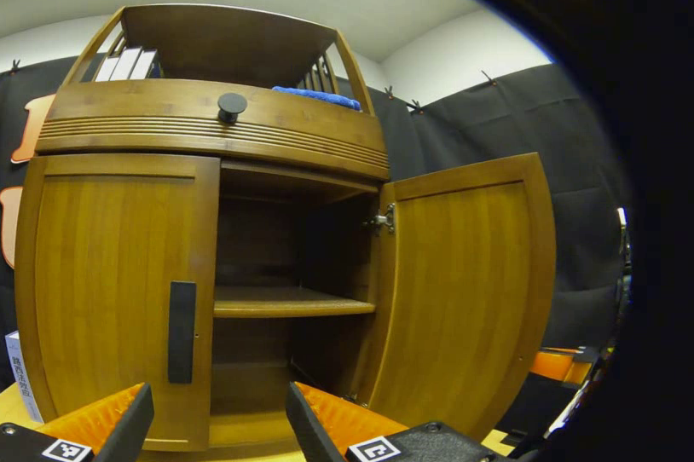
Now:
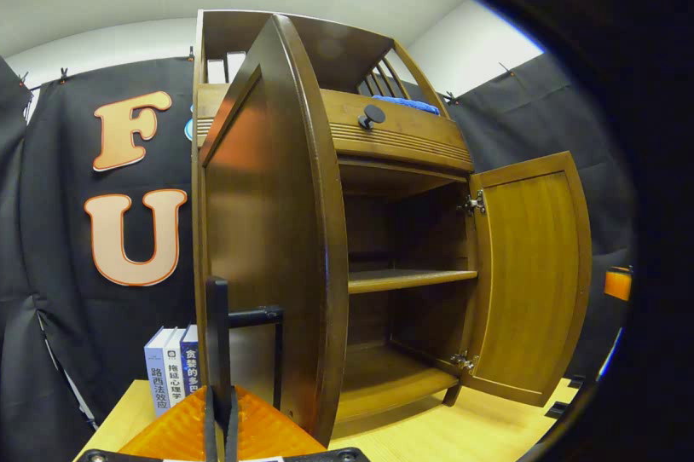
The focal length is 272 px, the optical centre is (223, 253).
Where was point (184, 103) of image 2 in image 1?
hidden
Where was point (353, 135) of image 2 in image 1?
[204, 131]
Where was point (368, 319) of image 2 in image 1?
[262, 337]
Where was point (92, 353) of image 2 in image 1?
[2, 338]
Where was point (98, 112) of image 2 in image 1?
[28, 105]
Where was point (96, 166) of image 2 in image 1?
[14, 158]
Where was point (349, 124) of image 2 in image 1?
[207, 117]
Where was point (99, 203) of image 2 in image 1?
[10, 194]
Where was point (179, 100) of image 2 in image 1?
hidden
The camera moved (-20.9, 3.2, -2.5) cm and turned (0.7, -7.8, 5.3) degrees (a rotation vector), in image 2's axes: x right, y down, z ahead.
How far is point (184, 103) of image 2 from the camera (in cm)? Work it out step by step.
Same point in image 1: hidden, so can't triangulate
Estimated depth ≈ 80.9 cm
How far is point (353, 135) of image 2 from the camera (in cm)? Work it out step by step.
Same point in image 1: (204, 131)
Lens distortion: too large to triangulate
Estimated depth ≈ 36.9 cm
